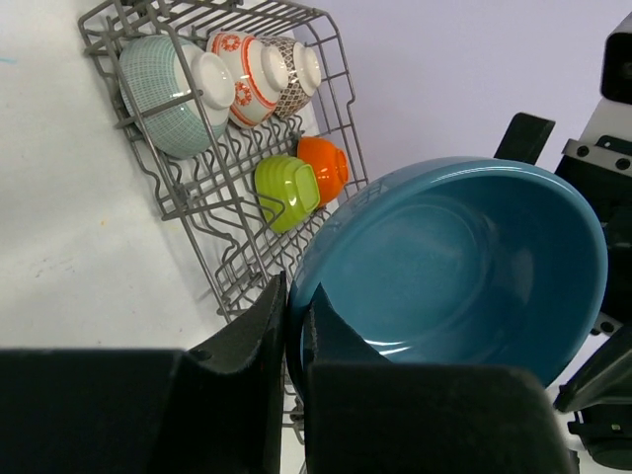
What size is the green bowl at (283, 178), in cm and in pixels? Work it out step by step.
True size ≈ 9.3 cm
Opposite edges: (276, 155), (298, 223)
Apparent size = √((298 - 276)² + (223 - 155)²) = 71 px
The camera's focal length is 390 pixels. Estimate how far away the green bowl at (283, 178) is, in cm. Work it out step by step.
Distance from the camera = focal length · true size / apparent size = 390 · 9.3 / 71 = 51.1 cm
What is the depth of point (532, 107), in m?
0.63
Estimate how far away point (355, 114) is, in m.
0.72
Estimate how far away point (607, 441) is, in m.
0.42
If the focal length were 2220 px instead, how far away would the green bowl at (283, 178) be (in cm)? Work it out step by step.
Distance from the camera = focal length · true size / apparent size = 2220 · 9.3 / 71 = 290.8 cm
